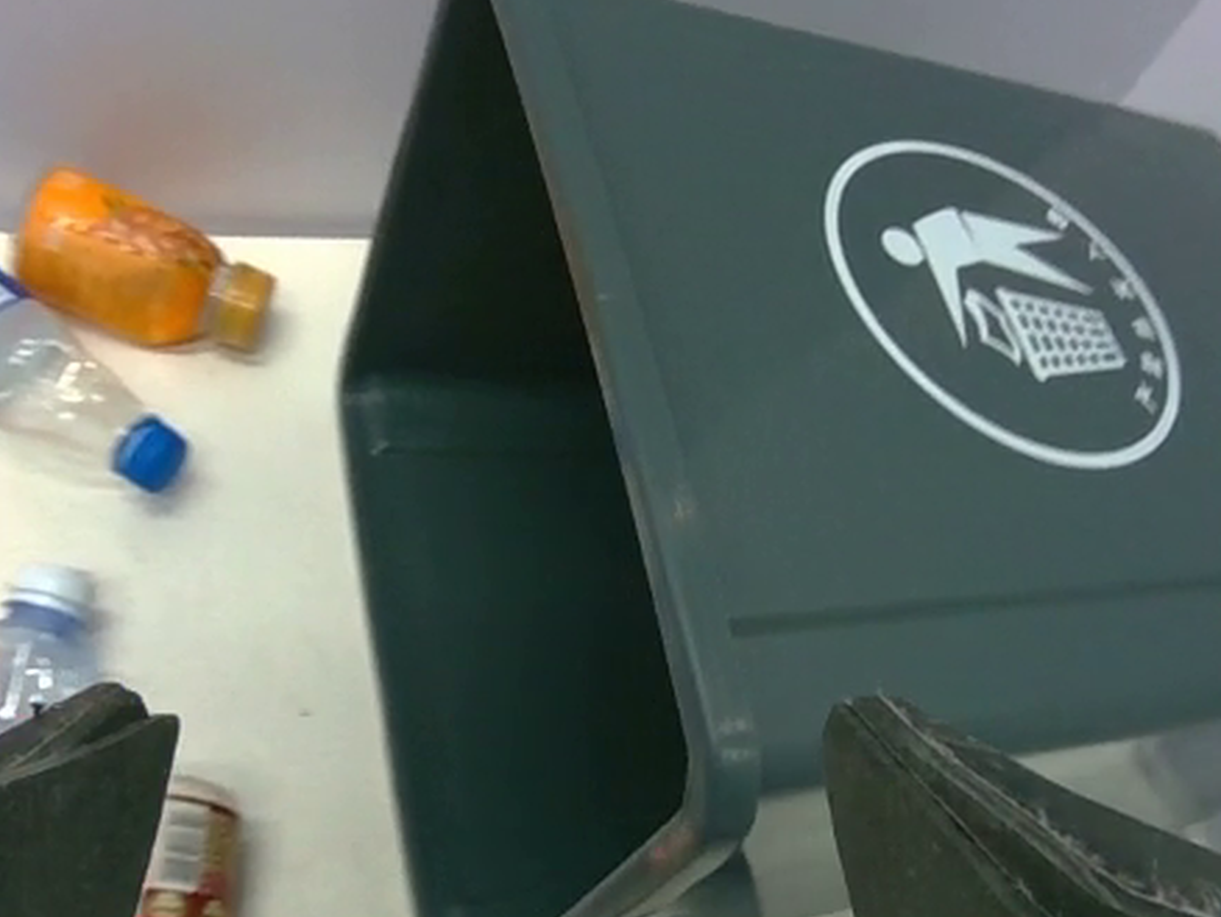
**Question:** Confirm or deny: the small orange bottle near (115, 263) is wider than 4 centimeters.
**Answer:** yes

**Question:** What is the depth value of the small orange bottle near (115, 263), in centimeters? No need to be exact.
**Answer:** 56 centimeters

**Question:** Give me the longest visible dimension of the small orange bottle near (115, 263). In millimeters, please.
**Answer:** 117 millimeters

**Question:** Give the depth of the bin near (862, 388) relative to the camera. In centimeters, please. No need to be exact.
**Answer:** 33 centimeters

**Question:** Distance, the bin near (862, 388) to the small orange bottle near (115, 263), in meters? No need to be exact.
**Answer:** 0.37 meters

